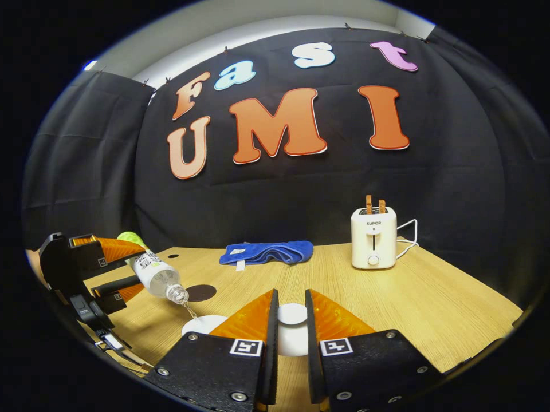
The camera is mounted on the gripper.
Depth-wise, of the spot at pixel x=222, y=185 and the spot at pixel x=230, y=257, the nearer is the spot at pixel x=230, y=257.
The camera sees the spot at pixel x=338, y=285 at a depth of 0.34 m.
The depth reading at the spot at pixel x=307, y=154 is 0.58 m.
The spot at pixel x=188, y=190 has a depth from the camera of 0.76 m.
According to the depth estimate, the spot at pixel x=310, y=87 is 0.55 m from the camera.
